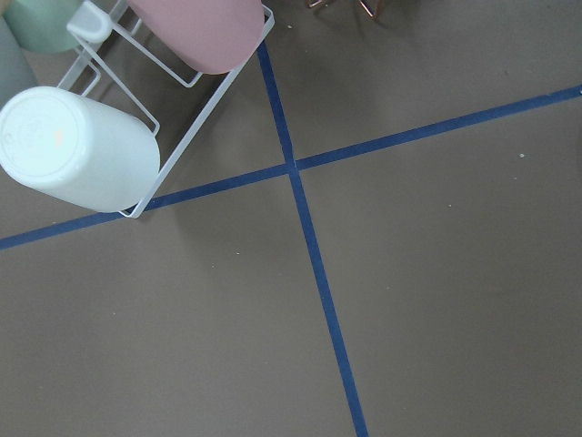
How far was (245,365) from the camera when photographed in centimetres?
37.8

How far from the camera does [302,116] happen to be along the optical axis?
15.24 inches

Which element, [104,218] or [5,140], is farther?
[104,218]

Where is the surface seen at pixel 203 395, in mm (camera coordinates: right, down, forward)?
(-79, 157, 380)

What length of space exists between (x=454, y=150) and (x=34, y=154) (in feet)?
1.05

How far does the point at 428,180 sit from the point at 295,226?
12.5 cm

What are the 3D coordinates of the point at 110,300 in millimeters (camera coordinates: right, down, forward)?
(-167, 74, 391)

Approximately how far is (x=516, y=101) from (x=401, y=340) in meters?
0.23

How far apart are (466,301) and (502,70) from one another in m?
0.21

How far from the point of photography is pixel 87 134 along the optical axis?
0.23 metres

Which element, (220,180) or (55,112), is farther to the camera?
(220,180)

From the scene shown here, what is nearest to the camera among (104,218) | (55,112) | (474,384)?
(55,112)

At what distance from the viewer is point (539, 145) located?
0.37 meters

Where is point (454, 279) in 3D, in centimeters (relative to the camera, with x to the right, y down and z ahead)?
(14.2, 5.1, 36.8)

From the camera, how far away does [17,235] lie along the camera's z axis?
402 millimetres

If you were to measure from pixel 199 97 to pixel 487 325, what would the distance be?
0.33m

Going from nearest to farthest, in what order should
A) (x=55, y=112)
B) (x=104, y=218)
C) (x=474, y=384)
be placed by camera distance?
(x=55, y=112) → (x=474, y=384) → (x=104, y=218)

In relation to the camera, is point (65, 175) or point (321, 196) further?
point (321, 196)

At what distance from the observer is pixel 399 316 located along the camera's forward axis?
14.58 inches

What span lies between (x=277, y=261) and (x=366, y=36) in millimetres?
220

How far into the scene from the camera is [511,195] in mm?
369

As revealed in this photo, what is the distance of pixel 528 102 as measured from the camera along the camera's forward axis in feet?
1.22

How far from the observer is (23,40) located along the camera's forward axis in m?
0.30
